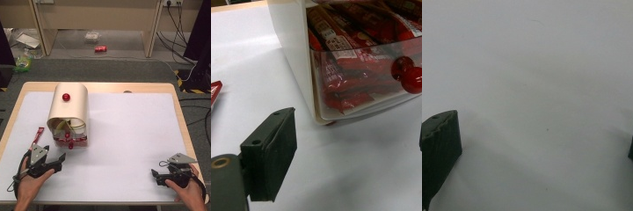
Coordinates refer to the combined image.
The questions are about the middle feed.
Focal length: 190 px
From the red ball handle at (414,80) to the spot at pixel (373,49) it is 3 centimeters.
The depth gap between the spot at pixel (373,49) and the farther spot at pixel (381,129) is 5 centimeters.
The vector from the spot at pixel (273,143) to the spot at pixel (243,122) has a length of 11 centimeters.
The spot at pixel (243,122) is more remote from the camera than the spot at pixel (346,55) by 7 centimeters.
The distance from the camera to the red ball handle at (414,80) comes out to 11 centimeters.
